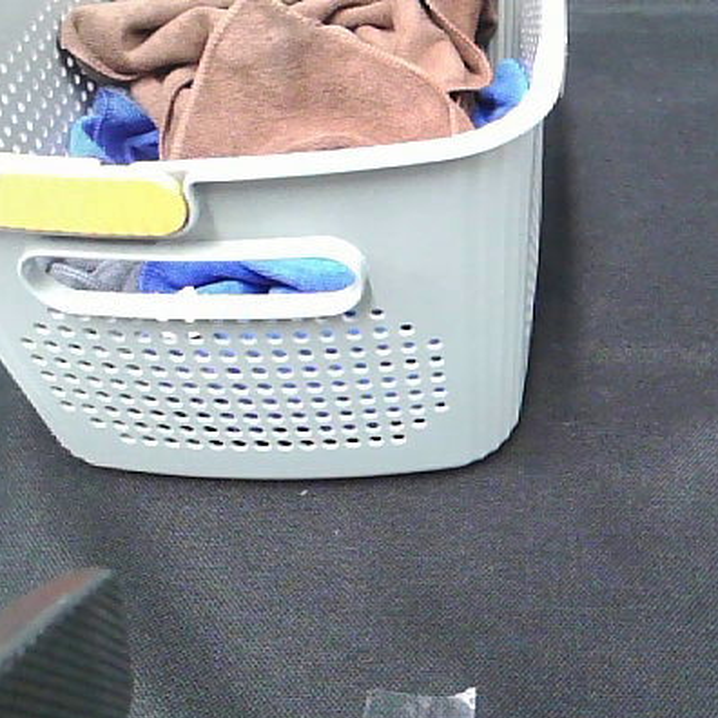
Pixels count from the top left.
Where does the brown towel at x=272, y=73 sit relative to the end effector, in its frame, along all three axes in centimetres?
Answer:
Left by 10.2cm, then up by 6.3cm, then forward by 38.0cm
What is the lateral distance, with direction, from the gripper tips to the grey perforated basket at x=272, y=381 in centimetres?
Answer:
Left by 8.3cm
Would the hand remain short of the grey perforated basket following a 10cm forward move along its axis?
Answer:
Yes
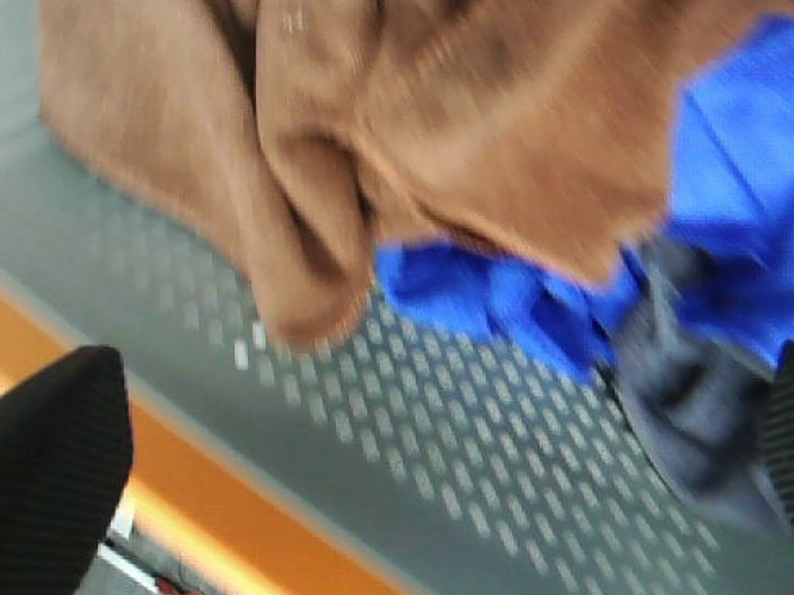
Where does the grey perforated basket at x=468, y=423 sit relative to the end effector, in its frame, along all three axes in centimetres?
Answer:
Right by 0.9cm, then down by 10.6cm, then forward by 13.6cm
